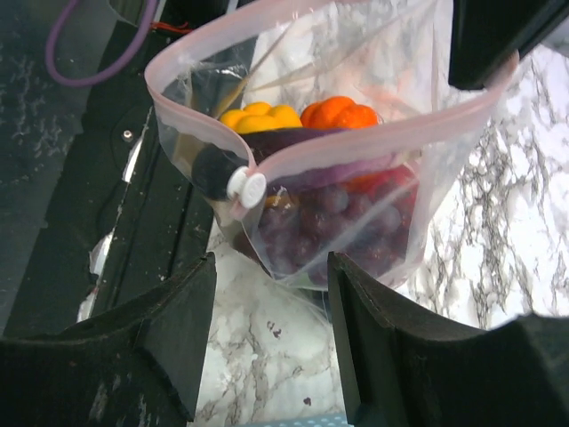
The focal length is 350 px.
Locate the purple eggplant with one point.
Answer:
[284, 143]

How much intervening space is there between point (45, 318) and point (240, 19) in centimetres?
30.4

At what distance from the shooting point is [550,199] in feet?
1.85

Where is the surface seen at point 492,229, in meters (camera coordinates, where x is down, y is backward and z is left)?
(0.019, -0.510, -0.304)

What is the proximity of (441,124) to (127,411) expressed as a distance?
127 millimetres

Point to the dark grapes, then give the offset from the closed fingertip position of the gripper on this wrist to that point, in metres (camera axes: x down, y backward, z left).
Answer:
(338, 218), offset (-0.018, -0.025, -0.031)

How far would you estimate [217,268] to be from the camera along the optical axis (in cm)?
37.2

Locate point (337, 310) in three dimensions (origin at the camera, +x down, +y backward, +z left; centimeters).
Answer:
(3.4, -12.6, -1.8)

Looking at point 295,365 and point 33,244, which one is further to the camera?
point 295,365

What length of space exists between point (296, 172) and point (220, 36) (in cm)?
11.4

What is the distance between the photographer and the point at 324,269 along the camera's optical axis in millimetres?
197

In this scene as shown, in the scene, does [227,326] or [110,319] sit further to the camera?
[227,326]

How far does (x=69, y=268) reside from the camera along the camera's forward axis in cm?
32.8

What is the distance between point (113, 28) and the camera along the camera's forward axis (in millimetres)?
391

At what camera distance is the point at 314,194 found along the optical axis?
0.539 feet

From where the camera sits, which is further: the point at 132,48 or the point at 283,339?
the point at 283,339

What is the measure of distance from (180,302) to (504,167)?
0.59 meters

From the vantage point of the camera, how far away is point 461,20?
126 millimetres

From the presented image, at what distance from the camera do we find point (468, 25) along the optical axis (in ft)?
0.41
